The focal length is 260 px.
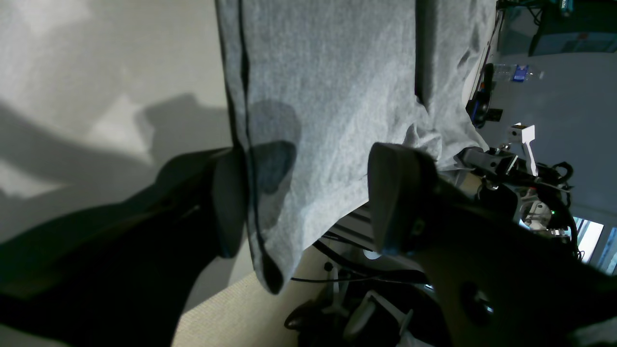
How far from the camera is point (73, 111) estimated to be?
0.232 ft

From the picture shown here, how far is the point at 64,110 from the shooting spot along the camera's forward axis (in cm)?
6.9

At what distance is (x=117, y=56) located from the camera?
73 mm

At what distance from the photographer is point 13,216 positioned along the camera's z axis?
0.070 meters

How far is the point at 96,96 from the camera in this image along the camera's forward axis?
0.240ft

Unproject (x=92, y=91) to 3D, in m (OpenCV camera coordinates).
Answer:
(-0.062, -0.024, 0.072)

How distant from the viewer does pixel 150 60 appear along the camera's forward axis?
0.259 ft

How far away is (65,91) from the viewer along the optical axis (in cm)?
6.8

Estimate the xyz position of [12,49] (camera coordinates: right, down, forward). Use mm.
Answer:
(-70, -29, 58)

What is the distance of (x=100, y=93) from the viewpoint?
73 millimetres

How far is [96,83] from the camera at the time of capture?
0.236 ft
